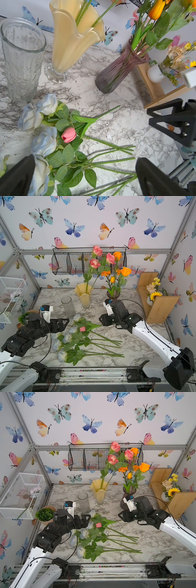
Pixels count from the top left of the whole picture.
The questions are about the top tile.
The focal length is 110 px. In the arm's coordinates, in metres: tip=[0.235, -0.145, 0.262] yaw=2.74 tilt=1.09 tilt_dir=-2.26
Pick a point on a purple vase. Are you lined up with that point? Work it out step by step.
Purple vase: at (118, 72)
Where the gripper would land if lowered vertically: (43, 168)
Gap right in the image ≈ 0.207 m
Gap up in the image ≈ 0.289 m
Image right, in the arm's axes = (cos(yaw), sin(yaw)) = (cos(2.74), sin(2.74)) = (-0.920, 0.391)
Image up, in the arm's axes = (-sin(yaw), cos(yaw)) = (-0.391, -0.920)
Move = gap right × image right + gap up × image up = 0.207 × (-0.920, 0.391) + 0.289 × (-0.391, -0.920) = (-0.303, -0.185) m
New position = tip + move = (0.235, -0.145) + (-0.303, -0.185) = (-0.068, -0.330) m
Length of the move = √((-0.303)² + (-0.185)²) = 0.355 m
Lined up (within 0.02 m)? 0.355 ≥ 0.02, so no
